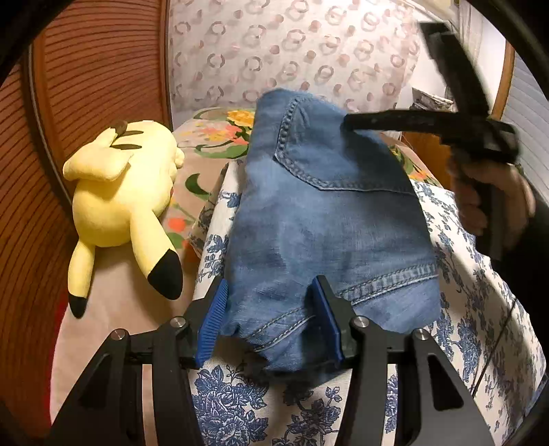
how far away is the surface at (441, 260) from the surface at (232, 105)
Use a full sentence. Measured in 3D, the distance from the surface at (232, 105) to the surface at (441, 260) is 1.838 metres.
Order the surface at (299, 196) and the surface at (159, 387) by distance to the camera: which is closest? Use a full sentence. Comparing how far the surface at (299, 196) and the surface at (159, 387) are from the camera, the nearer is the surface at (159, 387).
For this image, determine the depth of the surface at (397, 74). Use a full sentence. The surface at (397, 74) lies at roughly 1.256 metres from the camera.
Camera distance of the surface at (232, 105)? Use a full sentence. The camera depth at the surface at (232, 105) is 1.565 metres.
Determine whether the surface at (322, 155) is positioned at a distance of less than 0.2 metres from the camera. Yes.
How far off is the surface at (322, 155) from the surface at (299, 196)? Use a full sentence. The surface at (299, 196) and the surface at (322, 155) are 0.041 metres apart.
